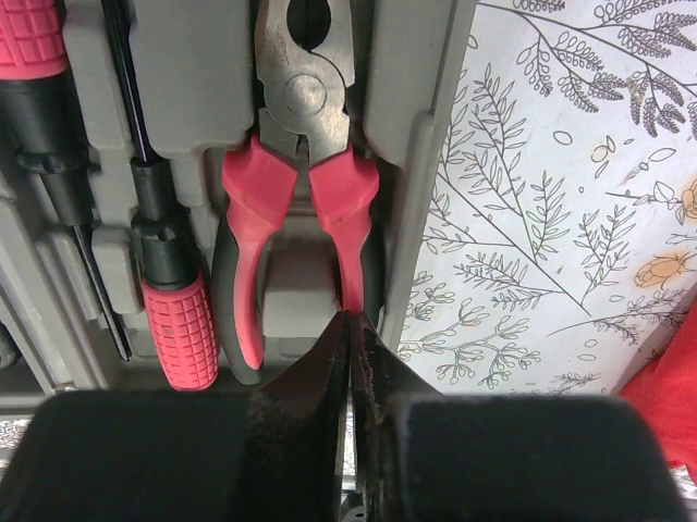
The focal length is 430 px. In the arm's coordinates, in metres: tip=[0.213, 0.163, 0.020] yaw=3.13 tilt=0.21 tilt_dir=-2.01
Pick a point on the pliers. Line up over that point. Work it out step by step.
Pliers: at (306, 82)
Spot straight below the gripper: (345, 271)
Offset right in the picture: about -0.010 m
Offset up in the picture: about 0.079 m
Picture right, in the arm's axes = (cos(yaw), sin(yaw)) = (cos(3.13), sin(3.13)) = (-1.000, 0.012)
Picture up, in the arm's axes = (-sin(yaw), cos(yaw)) = (-0.012, -1.000)
Move = offset right * picture right + offset up * picture up = -0.010 * (-1.000, 0.012) + 0.079 * (-0.012, -1.000) = (0.009, -0.079) m
Goal = tip + move = (0.213, 0.163) + (0.009, -0.079) = (0.222, 0.084) m
Length of the move = sqrt(0.009^2 + (-0.079)^2) = 0.080 m
Lined up to begin with (within 0.02 m)? 0.080 >= 0.02, so no
